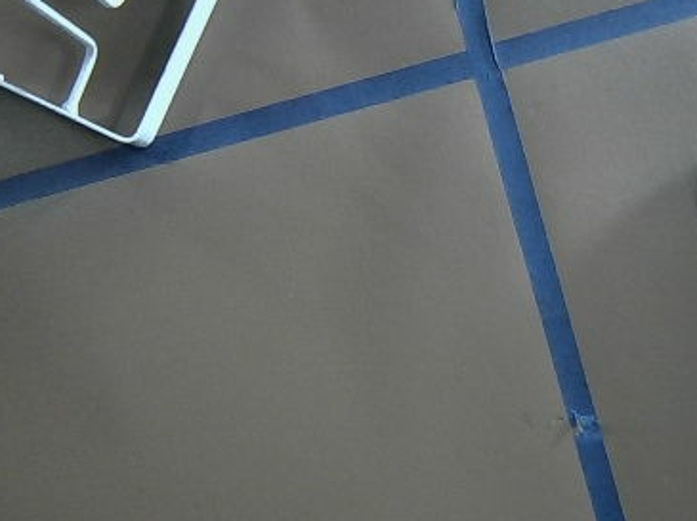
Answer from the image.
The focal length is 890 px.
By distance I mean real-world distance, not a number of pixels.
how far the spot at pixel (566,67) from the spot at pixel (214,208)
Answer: About 13.3cm
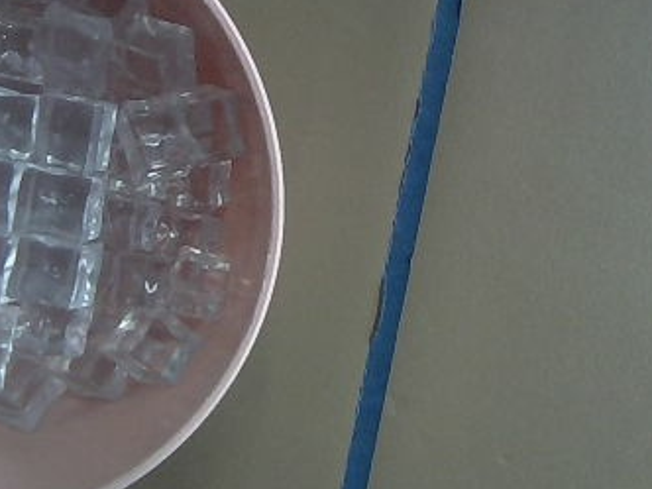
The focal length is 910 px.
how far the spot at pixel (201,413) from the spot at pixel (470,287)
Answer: About 13.0cm
